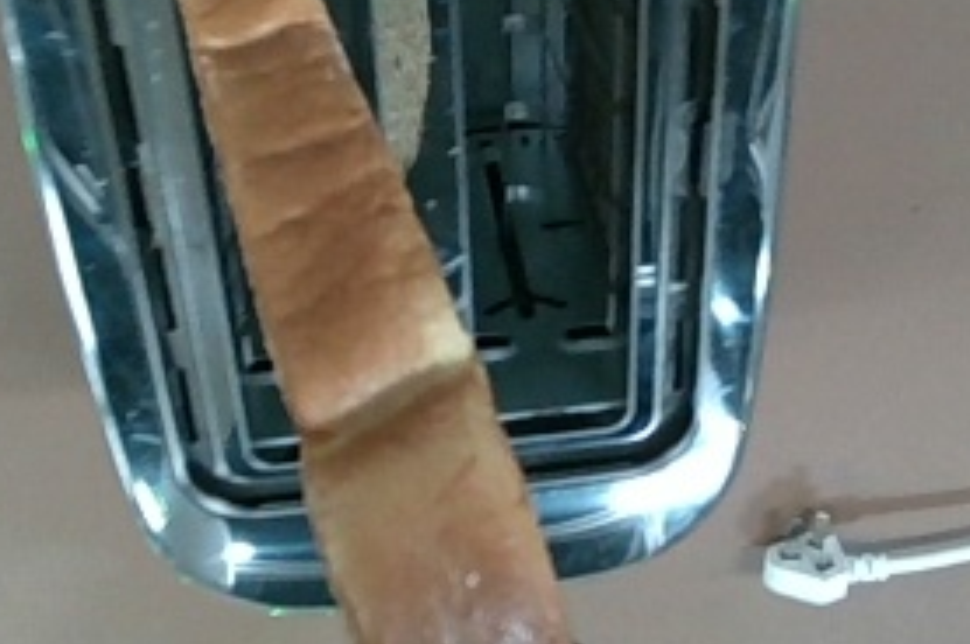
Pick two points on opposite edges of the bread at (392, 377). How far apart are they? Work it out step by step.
Physical span ≈ 1.9 cm
Endpoints: (287, 408), (475, 354)
Span in pixels = √((475 - 287)² + (408 - 354)²) = 196 px
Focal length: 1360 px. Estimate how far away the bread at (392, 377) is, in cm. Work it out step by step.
Depth = focal length × physical span / span in pixels = 1360 × 1.9 / 196 = 13.2 cm
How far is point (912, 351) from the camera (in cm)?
55.9
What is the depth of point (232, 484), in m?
0.308
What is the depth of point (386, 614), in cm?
12.2
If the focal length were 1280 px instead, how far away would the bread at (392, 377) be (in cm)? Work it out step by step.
Depth = focal length × physical span / span in pixels = 1280 × 1.9 / 196 = 12.4 cm
